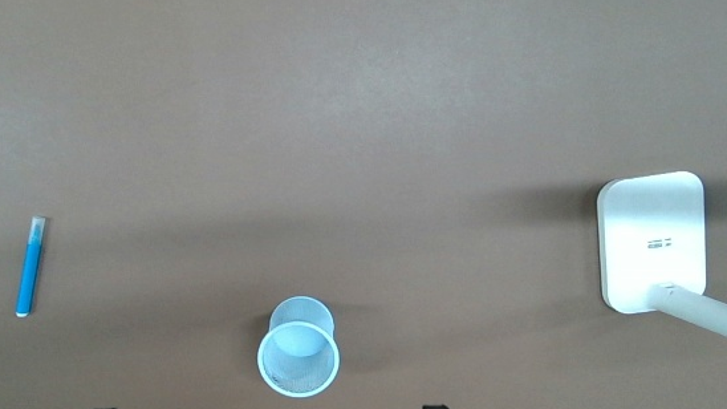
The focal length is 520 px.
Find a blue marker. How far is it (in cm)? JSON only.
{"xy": [32, 267], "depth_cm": 64.4}
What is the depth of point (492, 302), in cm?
65.1
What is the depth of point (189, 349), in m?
0.669
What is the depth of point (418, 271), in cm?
64.6
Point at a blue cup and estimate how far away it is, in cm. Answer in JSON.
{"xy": [299, 357], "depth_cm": 65.6}
